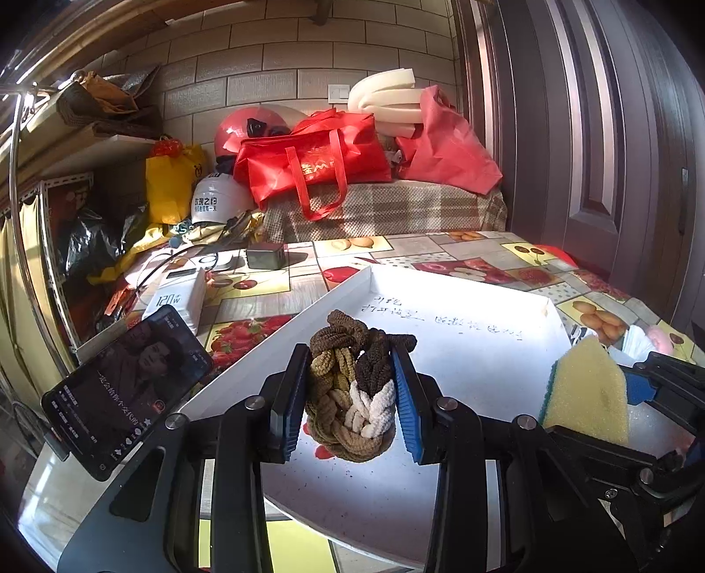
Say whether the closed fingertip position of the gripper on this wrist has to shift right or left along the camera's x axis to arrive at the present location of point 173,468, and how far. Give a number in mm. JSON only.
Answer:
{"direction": "left", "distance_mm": 44}

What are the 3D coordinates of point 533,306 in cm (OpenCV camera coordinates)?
(22.2, 2.2, 27.1)

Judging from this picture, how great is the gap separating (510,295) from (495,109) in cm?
80.5

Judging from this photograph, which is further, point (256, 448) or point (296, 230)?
point (296, 230)

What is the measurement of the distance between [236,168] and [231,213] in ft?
0.48

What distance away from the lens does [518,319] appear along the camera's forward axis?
28.4 centimetres

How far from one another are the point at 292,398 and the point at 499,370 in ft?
0.70

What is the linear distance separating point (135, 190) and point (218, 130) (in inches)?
15.46

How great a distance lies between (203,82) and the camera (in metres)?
0.70

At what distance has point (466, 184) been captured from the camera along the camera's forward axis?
0.67 metres

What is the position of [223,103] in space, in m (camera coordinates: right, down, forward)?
(-0.469, -0.692, 0.763)

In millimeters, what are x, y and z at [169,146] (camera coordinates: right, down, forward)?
(-521, -414, 583)

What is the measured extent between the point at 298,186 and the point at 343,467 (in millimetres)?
607

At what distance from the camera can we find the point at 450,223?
0.73 m

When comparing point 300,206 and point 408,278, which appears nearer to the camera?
point 408,278

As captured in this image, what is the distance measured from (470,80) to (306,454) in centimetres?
116.2

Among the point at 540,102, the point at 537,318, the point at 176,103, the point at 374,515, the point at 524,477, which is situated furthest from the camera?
the point at 176,103

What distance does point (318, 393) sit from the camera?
0.10 meters

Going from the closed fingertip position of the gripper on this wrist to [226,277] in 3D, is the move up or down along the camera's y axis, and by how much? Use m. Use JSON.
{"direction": "up", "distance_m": 0.056}

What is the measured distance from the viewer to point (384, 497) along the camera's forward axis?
124 millimetres

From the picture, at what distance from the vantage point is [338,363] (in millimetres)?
107

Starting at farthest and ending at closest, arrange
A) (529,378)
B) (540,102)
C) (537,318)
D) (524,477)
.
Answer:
(540,102)
(537,318)
(529,378)
(524,477)

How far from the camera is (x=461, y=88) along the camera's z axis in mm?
822

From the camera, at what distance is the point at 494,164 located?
2.141 ft

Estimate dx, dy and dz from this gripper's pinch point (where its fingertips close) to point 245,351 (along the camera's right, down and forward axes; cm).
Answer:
(-10.6, 2.9, 12.9)

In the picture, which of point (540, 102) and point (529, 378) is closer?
point (529, 378)

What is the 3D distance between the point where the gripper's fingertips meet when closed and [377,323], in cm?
17.4
